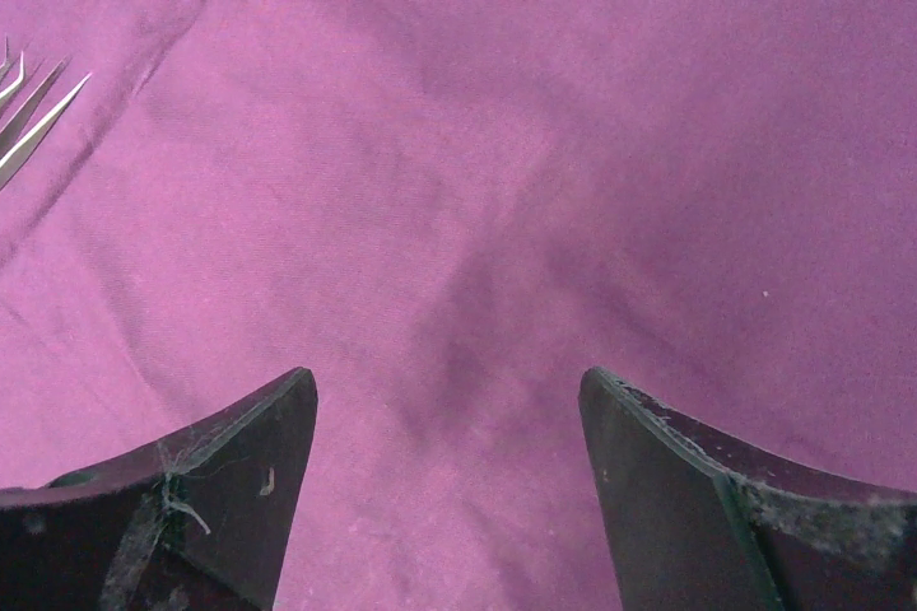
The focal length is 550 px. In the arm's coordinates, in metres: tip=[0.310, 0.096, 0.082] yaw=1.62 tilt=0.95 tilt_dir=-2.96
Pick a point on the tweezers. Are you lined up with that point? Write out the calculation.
Tweezers: pixel (7, 153)
Spot straight below the gripper: (483, 368)
Gap right in the picture ~ -0.237 m
Gap up in the picture ~ 0.107 m
Picture right, in the arm's axes = (cos(yaw), sin(yaw)) = (cos(1.62), sin(1.62)) = (-0.049, 0.999)
Picture up, in the arm's axes = (-sin(yaw), cos(yaw)) = (-0.999, -0.049)
Move = gap right * picture right + gap up * picture up = -0.237 * (-0.049, 0.999) + 0.107 * (-0.999, -0.049) = (-0.095, -0.242) m
New position = tip + move = (0.310, 0.096) + (-0.095, -0.242) = (0.215, -0.146) m
Length of the move = sqrt((-0.095)**2 + (-0.242)**2) = 0.260 m
Lined up (within 0.02 m)? 0.260 >= 0.02, so no
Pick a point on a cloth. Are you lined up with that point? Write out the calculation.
Cloth: pixel (450, 200)
Spot straight below the gripper: (483, 368)
Gap right in the picture ~ -0.013 m
Gap up in the picture ~ 0.070 m
Picture right, in the arm's axes = (cos(yaw), sin(yaw)) = (cos(1.62), sin(1.62)) = (-0.049, 0.999)
Picture up, in the arm's axes = (-sin(yaw), cos(yaw)) = (-0.999, -0.049)
Move = gap right * picture right + gap up * picture up = -0.013 * (-0.049, 0.999) + 0.070 * (-0.999, -0.049) = (-0.069, -0.016) m
New position = tip + move = (0.310, 0.096) + (-0.069, -0.016) = (0.241, 0.080) m
Length of the move = sqrt((-0.069)**2 + (-0.016)**2) = 0.071 m
Lined up (within 0.02 m)? 0.071 >= 0.02, so no
